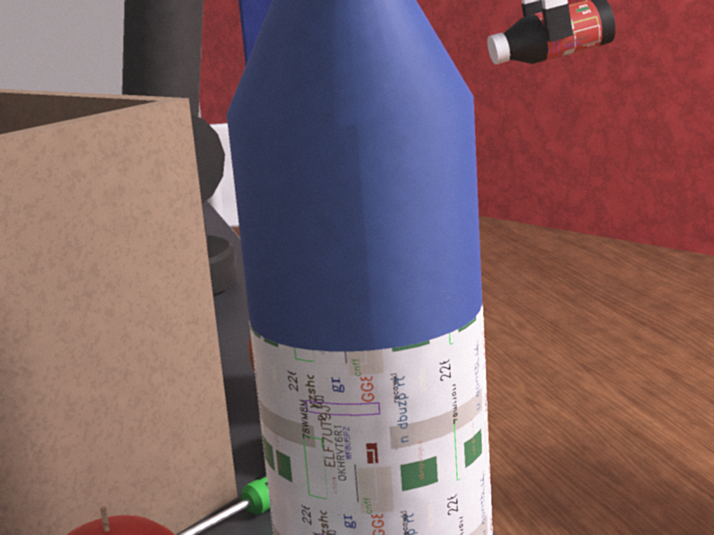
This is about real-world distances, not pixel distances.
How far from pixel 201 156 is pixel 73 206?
1.385 ft

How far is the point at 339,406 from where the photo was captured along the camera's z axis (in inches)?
14.52

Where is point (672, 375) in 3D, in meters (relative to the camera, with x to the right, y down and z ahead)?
(0.845, 0.290, 2.852)

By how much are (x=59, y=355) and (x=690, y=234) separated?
363.6 cm

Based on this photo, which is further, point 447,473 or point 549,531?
point 549,531

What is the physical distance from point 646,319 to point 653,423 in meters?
0.72

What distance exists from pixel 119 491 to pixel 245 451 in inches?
5.04

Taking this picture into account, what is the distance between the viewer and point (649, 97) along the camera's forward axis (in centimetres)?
383.5

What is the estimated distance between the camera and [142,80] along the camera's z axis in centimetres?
88.0

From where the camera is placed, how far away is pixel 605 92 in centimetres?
396.3

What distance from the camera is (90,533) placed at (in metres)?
0.44

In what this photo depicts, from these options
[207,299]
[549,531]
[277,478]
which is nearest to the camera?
[277,478]

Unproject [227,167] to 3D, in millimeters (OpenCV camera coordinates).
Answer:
(-260, -201, 2129)

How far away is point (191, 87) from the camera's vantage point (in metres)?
0.90

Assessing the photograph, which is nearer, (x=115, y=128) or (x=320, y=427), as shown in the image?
(x=320, y=427)

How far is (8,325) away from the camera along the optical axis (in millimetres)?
460

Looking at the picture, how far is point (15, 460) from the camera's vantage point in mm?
472

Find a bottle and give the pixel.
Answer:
[533,36]
